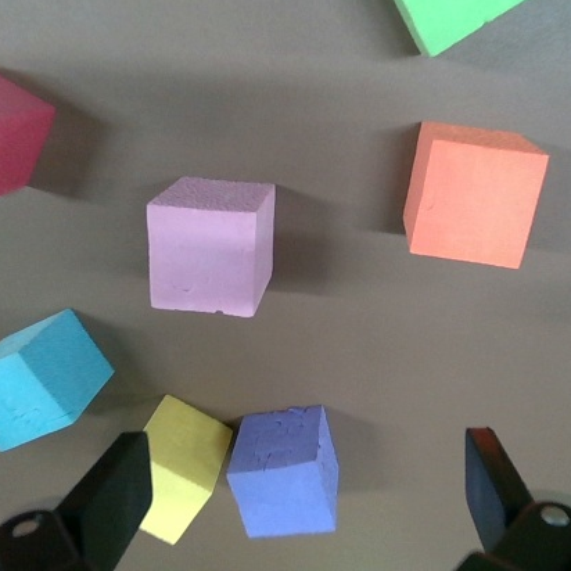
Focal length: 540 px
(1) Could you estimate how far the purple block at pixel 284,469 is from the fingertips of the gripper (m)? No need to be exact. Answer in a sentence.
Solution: The separation between the fingertips and the purple block at pixel 284,469 measures 0.20 m.
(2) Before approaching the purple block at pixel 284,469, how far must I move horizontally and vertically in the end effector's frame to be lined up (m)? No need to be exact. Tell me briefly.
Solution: Go 0.03 m to the left and 0.11 m down.
